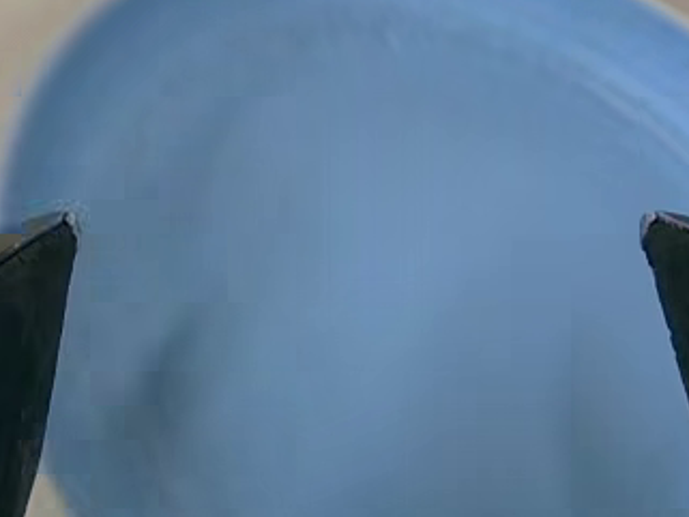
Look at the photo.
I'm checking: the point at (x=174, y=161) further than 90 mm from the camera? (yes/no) yes
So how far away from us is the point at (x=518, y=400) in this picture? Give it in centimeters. 18.4 cm
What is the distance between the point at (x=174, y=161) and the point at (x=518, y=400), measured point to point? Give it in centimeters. 9.2 cm
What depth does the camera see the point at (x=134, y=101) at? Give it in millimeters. 198 mm
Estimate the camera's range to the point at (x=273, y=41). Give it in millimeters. 225 mm
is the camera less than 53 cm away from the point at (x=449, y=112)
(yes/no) yes
